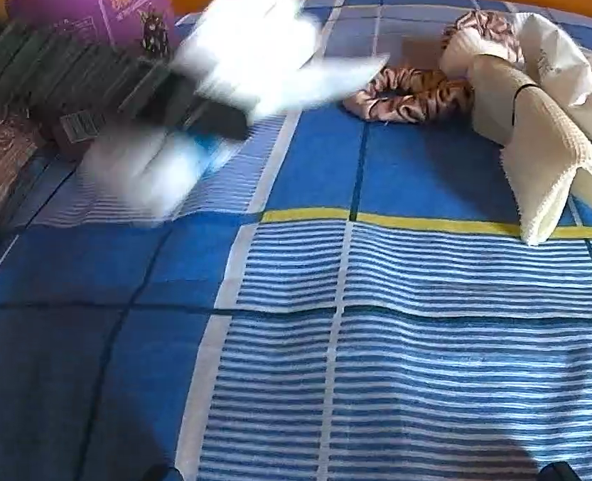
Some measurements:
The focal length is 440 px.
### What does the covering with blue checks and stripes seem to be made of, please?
Woven fabric

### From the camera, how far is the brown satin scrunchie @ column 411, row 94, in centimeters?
23.6 centimetres.

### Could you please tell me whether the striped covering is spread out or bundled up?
Spread out

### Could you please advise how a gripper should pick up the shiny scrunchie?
Pinch its gathered fabric gently

